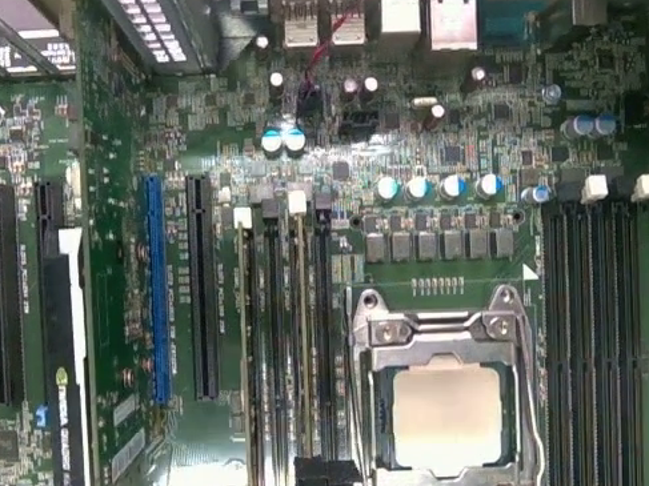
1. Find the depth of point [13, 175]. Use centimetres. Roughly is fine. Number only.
21
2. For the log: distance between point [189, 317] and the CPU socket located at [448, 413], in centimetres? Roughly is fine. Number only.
11
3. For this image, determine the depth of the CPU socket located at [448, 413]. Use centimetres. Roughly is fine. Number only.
21
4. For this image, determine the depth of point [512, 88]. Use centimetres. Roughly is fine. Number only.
23
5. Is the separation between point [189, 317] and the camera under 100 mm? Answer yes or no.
No.
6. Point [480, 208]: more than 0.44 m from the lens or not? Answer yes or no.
No.
